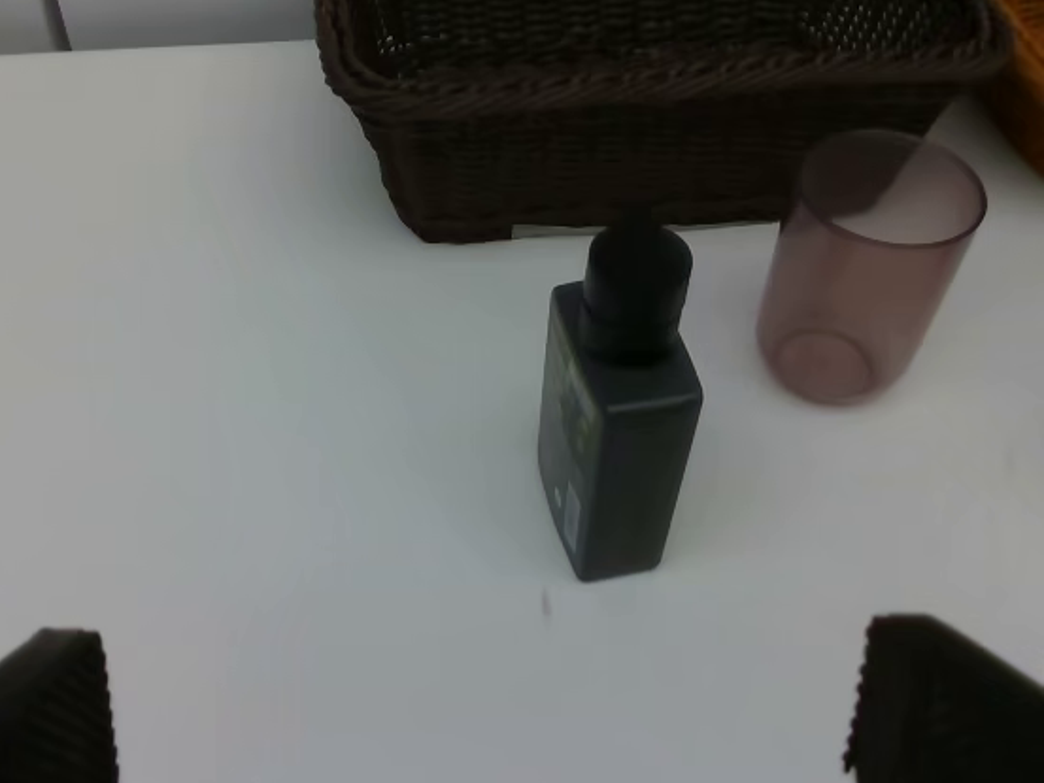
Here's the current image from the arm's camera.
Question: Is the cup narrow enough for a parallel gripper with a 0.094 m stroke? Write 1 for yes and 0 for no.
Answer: 1

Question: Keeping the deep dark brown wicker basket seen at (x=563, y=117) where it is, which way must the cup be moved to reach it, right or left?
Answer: left

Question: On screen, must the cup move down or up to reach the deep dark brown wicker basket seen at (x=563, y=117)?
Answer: up

